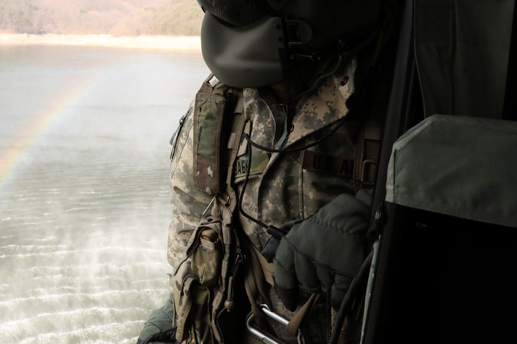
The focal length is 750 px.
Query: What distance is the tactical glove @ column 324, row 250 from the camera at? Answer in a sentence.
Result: The range from the camera to the tactical glove @ column 324, row 250 is 88.7 cm.
